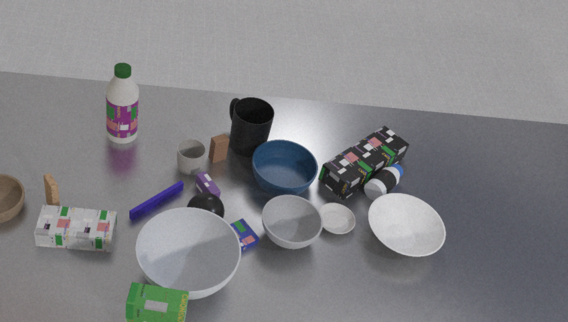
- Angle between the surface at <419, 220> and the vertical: 50°
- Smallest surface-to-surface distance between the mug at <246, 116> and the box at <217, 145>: 0.023 meters
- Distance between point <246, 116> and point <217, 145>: 0.114 meters
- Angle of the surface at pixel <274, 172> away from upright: 90°
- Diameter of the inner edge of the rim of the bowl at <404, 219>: 0.142 meters
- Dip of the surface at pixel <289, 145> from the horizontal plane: 80°
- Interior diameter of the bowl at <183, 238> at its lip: 0.159 meters
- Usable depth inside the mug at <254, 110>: 0.088 meters
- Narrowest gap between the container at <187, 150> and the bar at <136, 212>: 0.032 meters
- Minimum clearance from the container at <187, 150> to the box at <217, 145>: 0.019 meters
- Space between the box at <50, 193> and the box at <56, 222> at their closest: 0.010 meters
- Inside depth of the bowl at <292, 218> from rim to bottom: 0.040 meters
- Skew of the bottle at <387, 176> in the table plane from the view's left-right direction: 51°
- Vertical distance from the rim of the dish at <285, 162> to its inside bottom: 0.037 meters
